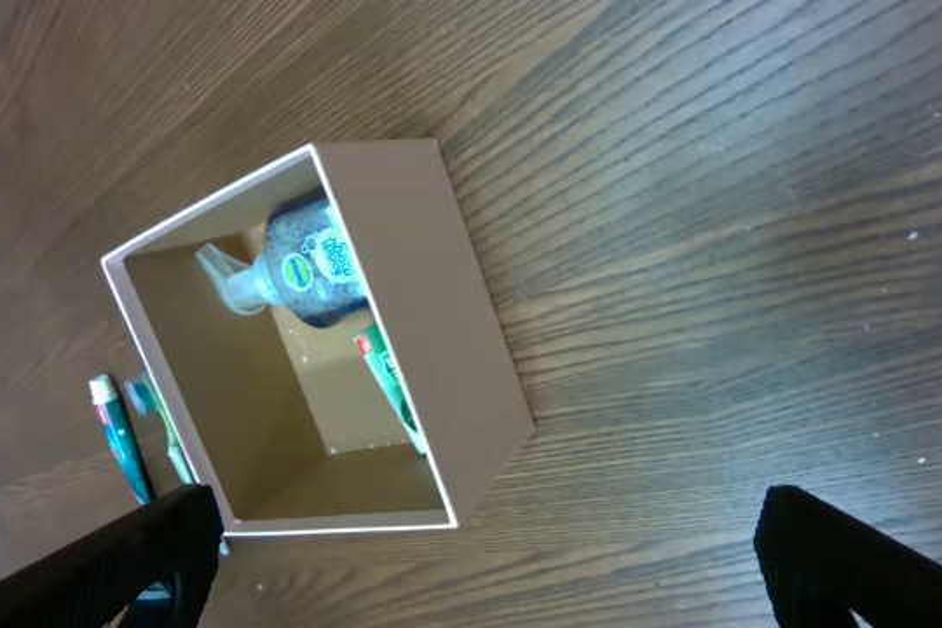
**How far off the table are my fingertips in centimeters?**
22.7 cm.

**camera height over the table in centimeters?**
29.8 cm.

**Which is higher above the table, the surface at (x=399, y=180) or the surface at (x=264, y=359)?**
The surface at (x=399, y=180).

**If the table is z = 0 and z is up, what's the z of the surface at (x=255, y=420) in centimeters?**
4.9 cm.

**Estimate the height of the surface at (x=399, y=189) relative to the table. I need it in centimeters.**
5.5 cm.

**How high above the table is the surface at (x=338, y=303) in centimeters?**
4.3 cm.

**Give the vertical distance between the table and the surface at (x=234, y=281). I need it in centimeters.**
3.7 cm.

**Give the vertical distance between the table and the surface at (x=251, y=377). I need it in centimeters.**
3.9 cm.

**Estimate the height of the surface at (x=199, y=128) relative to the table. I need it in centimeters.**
0.0 cm.

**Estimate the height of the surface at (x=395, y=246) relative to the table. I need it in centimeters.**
7.6 cm.

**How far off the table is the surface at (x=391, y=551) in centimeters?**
0.0 cm.

